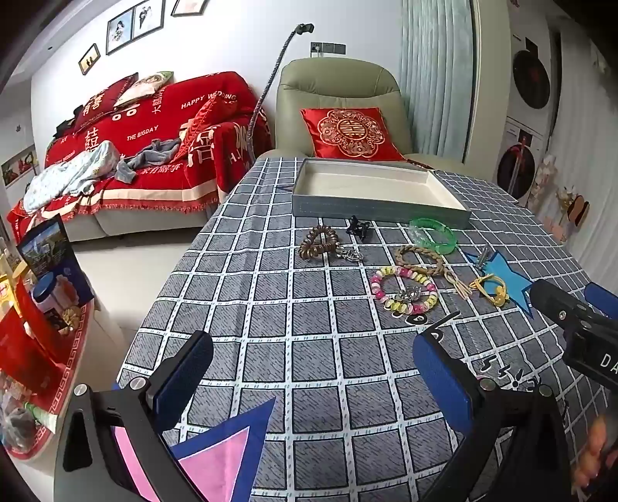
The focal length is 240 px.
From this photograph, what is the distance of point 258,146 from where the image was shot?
1.31m

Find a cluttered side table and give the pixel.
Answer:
[43, 309]

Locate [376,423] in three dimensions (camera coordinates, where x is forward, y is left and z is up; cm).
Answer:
(13.4, -4.5, -11.1)

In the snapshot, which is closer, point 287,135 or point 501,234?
point 501,234

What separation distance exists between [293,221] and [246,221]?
0.07 metres

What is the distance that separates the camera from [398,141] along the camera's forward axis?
3.733ft

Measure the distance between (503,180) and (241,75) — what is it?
80.59 inches

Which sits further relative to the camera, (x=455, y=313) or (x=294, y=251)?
(x=294, y=251)

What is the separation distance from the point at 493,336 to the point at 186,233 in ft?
4.95

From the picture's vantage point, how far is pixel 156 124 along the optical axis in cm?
119.5

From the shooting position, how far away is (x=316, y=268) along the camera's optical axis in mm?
261

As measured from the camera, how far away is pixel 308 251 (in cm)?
27.4

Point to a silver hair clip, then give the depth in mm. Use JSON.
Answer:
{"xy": [483, 257], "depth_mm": 272}

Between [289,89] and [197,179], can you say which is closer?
[197,179]

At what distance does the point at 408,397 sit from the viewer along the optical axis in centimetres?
14.8

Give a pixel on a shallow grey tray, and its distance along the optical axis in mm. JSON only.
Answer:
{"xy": [381, 215], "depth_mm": 337}

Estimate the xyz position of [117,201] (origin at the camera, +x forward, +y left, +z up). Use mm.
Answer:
(915, 1024, 330)

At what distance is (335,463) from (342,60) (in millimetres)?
1582

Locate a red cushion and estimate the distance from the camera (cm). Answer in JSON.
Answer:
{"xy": [350, 133], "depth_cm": 94.2}

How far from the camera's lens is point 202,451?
0.370 ft

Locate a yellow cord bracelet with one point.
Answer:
(491, 290)

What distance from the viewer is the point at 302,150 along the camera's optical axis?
1109mm

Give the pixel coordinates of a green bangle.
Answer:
[433, 234]
